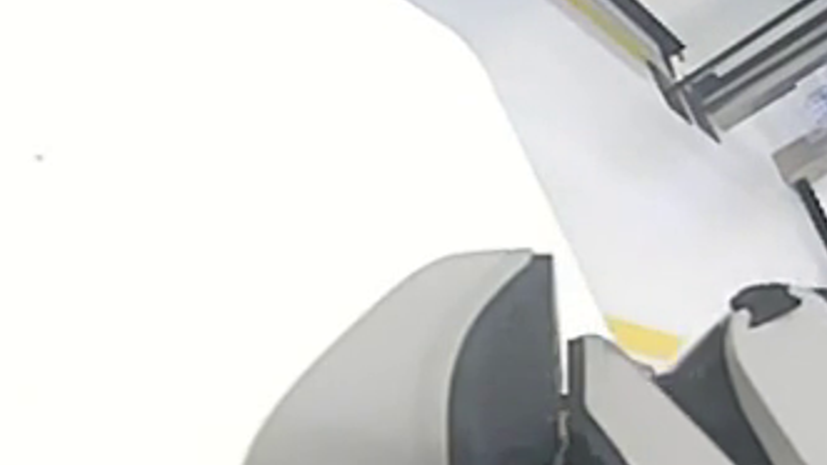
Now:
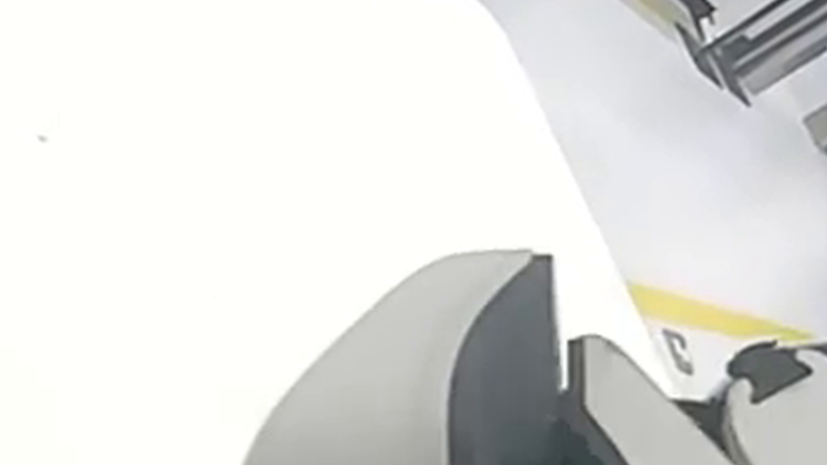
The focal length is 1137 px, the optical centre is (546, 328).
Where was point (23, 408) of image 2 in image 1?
[21, 417]
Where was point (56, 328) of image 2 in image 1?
[52, 341]
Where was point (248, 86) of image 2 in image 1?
[235, 112]
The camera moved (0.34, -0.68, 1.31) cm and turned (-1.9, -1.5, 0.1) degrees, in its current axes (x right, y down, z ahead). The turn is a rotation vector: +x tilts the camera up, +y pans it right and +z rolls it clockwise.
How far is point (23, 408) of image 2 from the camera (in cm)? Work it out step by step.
Same point in image 1: (21, 417)
Lens distortion: small
Corrected for the turn = (21, 417) rotated by (1.9, 1.5, -0.1) degrees = (58, 379)
Shift in x = 58 - 23 = 35 px
Pixels from centre = 58 - 546 = -488 px
Depth = (focal length * move right - pixels from centre * move ahead) / shift = (1137 * 0.34 - (-488) * 1.31) / 35 = (386.58 - (-639.28)) / 35 = 1025.86 / 35 = 29.3 cm
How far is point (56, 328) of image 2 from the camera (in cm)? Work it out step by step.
Same point in image 1: (52, 341)
Lens distortion: small
Corrected for the turn = (52, 341) rotated by (1.9, 1.5, -0.1) degrees = (87, 304)
Shift in x = 87 - 56 = 31 px
Pixels from centre = 87 - 546 = -459 px
Depth = (focal length * move right - pixels from centre * move ahead) / shift = (1137 * 0.34 - (-459) * 1.31) / 31 = (386.58 - (-601.29)) / 31 = 987.87 / 31 = 31.9 cm
